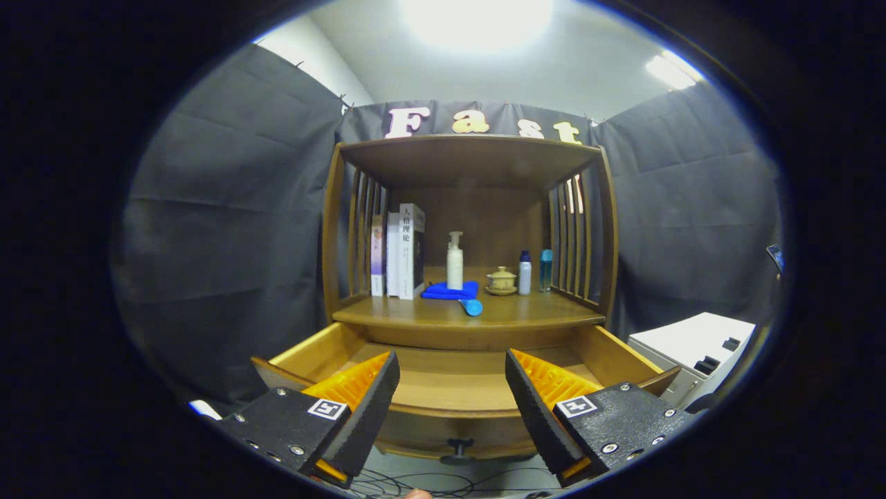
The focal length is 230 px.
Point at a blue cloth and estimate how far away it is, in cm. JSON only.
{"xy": [435, 292], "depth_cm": 56.8}
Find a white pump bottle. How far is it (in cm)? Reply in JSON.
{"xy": [453, 254], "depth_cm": 60.2}
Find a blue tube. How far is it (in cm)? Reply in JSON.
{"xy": [472, 305], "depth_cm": 42.3}
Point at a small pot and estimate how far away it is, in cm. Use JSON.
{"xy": [500, 278], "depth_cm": 58.4}
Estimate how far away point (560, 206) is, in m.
0.57
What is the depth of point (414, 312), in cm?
44.3
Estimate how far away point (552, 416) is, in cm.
6.1
